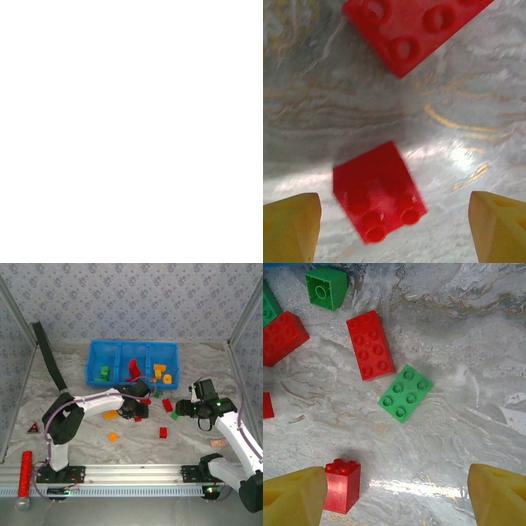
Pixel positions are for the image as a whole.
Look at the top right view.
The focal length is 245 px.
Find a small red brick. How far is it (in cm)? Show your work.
Location: (378, 194)
Opposite edges: (358, 156), (394, 230)
Apparent size = √((394 - 358)² + (230 - 156)²) = 82 px
True size ≈ 3.6 cm
Distance from the camera = focal length × true size / apparent size = 245 × 3.6 / 82 = 10.8 cm
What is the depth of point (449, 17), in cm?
8.6
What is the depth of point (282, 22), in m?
0.092
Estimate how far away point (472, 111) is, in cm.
12.0
